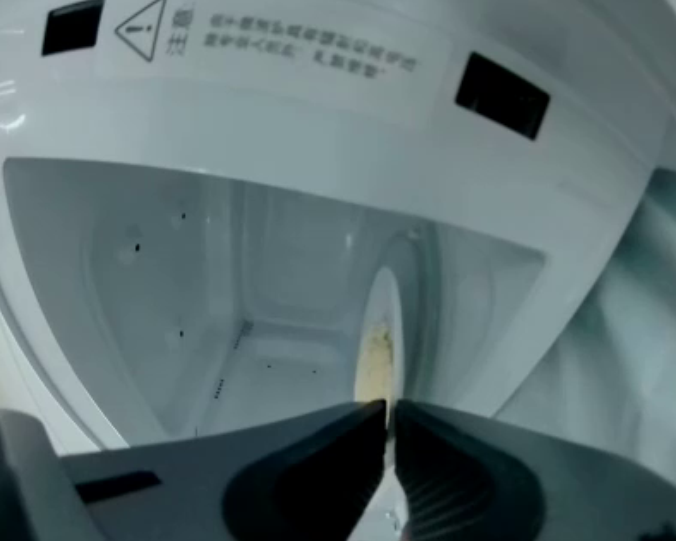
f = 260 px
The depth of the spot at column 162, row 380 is 0.21 metres.
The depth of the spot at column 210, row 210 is 0.26 metres.
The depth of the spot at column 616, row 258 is 0.06 metres.
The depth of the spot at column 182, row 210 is 0.22 metres.
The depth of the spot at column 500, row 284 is 0.08 metres.
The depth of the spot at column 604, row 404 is 0.06 metres.
